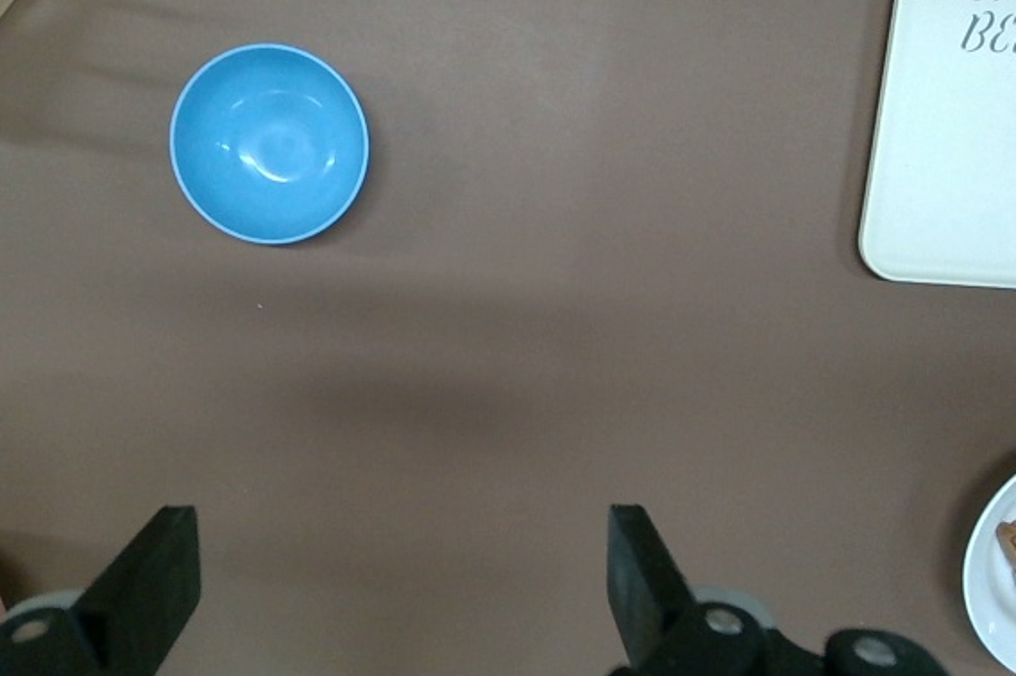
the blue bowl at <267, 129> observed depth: 0.505 metres.
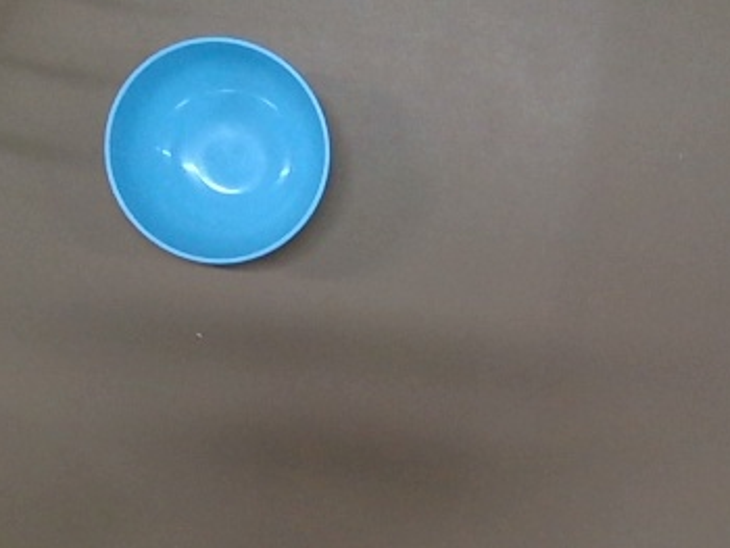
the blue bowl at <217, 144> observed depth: 0.520 metres.
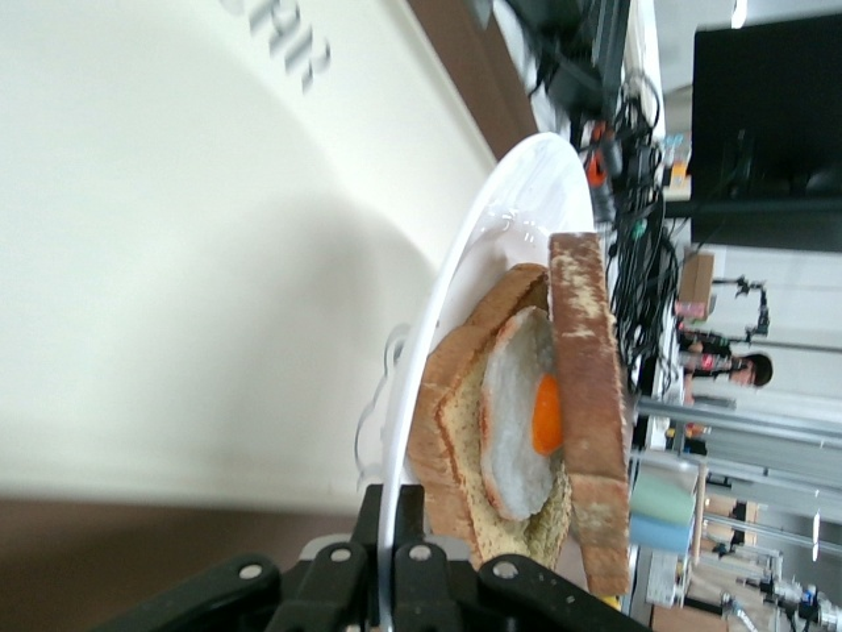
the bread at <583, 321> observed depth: 0.156 metres.
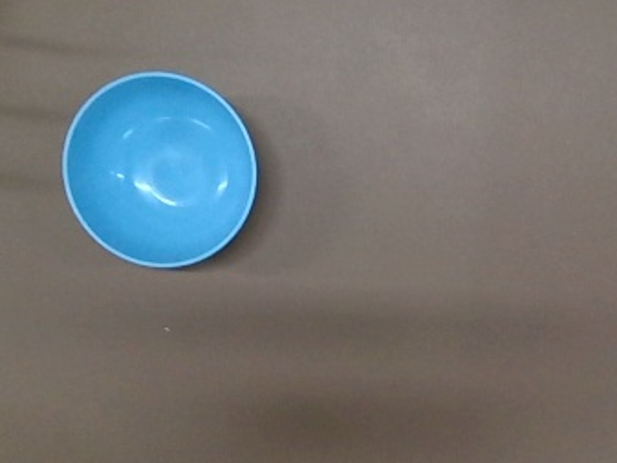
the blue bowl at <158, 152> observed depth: 0.526 metres.
